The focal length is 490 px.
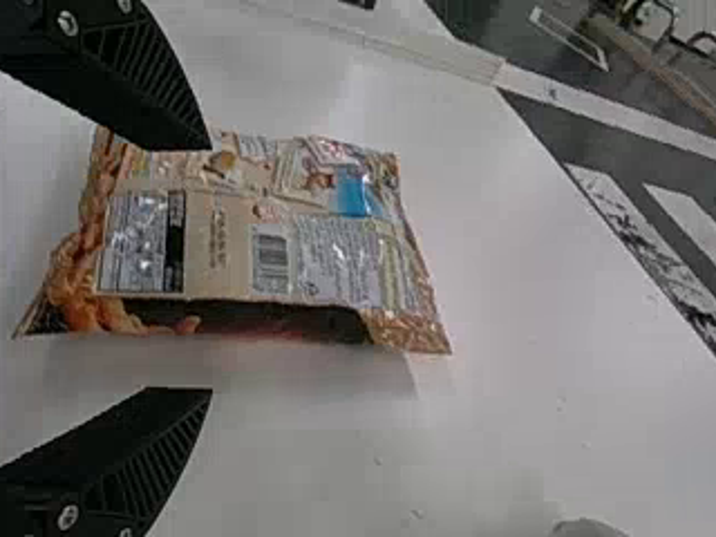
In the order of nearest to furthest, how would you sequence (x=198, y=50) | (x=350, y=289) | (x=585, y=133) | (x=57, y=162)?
(x=350, y=289)
(x=57, y=162)
(x=198, y=50)
(x=585, y=133)

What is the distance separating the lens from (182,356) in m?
0.256

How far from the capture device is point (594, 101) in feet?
13.257

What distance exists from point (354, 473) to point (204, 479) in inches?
2.86

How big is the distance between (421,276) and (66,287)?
0.632 feet

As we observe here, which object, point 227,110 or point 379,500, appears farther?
point 227,110

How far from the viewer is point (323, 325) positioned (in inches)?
10.97

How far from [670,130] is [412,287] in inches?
209.60

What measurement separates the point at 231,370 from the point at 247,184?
0.337ft

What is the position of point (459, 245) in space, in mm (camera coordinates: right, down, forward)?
(90, -21, 424)

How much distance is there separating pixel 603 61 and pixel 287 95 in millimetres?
6280

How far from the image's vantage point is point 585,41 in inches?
234.65

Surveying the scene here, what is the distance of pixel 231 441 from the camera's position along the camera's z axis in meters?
0.236

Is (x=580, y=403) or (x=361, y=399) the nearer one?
(x=361, y=399)

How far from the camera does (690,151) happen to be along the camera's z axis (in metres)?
4.266

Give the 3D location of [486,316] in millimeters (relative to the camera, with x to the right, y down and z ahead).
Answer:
(99, 37, 369)

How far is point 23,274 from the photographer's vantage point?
25.3 cm

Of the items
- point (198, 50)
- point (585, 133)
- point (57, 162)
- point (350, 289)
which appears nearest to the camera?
point (350, 289)

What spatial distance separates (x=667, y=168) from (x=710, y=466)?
3.930 meters

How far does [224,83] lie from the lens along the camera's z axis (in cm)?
46.1

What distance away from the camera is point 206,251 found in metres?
0.241

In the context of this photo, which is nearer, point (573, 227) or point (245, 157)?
point (245, 157)

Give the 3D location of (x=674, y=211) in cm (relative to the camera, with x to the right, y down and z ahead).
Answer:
(201.8, -36.4, 298.1)
